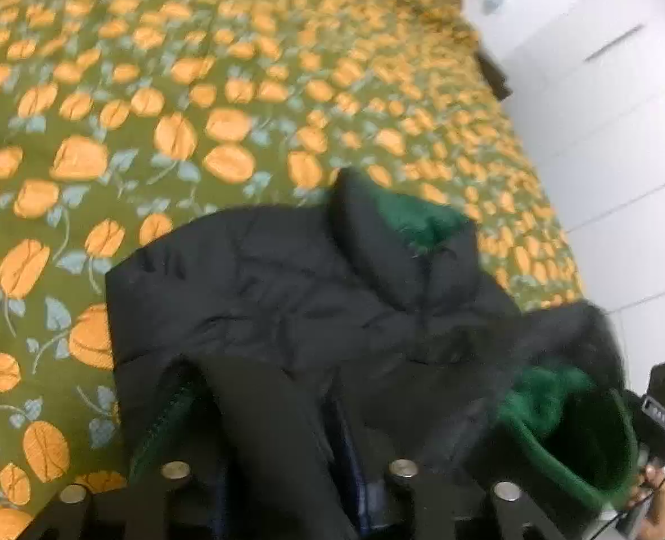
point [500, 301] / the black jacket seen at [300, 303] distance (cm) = 31.3
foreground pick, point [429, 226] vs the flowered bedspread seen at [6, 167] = flowered bedspread seen at [6, 167]
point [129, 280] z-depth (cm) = 20.7
